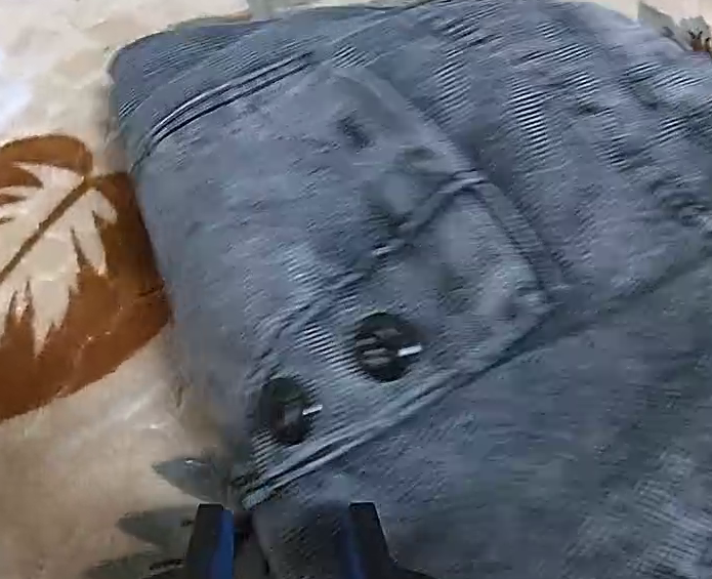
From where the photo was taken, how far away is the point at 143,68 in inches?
8.37

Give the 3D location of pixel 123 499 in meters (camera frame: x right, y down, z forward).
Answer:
(-0.063, 0.057, 0.157)

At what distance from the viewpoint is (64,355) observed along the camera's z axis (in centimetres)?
17.4

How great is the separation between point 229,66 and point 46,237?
8.5 centimetres

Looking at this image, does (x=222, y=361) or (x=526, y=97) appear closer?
(x=222, y=361)

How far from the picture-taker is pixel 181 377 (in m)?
0.180

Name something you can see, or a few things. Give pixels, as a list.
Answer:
- blue-grey corduroy pants [499, 314]

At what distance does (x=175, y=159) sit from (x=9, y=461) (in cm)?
10.2

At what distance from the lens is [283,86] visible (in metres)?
0.189

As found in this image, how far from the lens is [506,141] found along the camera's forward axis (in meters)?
0.171

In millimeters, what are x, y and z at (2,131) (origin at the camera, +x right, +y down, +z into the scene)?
(-139, -68, 219)

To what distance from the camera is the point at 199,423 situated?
17.4cm

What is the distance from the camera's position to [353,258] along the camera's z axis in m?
0.157

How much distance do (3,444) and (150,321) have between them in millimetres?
59

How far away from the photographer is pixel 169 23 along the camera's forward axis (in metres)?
0.275

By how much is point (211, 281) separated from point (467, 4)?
0.427 ft

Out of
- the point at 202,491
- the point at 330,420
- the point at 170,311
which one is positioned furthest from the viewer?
the point at 170,311

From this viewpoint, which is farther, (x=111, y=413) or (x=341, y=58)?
(x=341, y=58)
